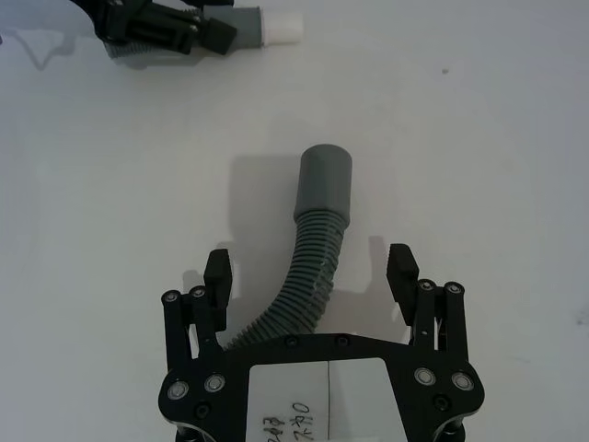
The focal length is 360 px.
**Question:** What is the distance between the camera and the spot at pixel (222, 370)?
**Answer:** ~4.3in.

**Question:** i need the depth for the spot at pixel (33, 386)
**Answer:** ~6.8in.

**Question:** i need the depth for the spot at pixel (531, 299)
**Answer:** ~7.5in.

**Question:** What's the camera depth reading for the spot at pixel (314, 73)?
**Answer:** ~10.0in.

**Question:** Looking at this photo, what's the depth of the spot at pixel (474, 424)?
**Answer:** ~6.6in.

